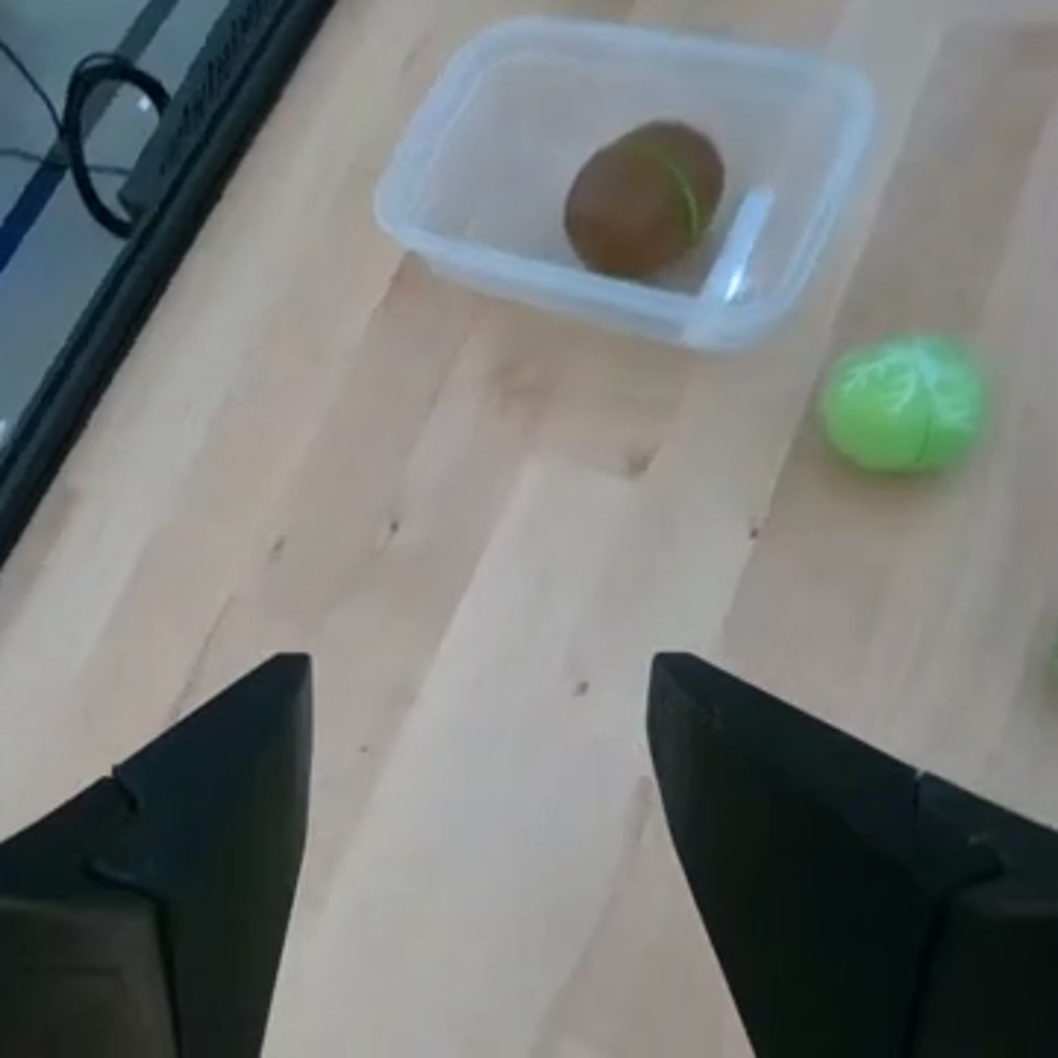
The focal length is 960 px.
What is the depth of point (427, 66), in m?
0.475
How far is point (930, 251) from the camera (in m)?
0.370
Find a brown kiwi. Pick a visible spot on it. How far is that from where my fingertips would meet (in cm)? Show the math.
Where the fingertips would meet: pixel (489, 704), depth ~ 11.0 cm
Brown kiwi: pixel (650, 180), depth ~ 36.0 cm
Ahead = object depth - fingertip depth = 36.0 - 11.0 = 25.0 cm
Right of the fingertips ~ 8.5 cm
Down from the fingertips ~ -15.5 cm
Distance = sqrt(ahead**2 + right**2 + down**2) = sqrt(25.0**2 + 8.5**2 + (-15.5)**2) = 30.6 cm
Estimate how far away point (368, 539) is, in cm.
38.9
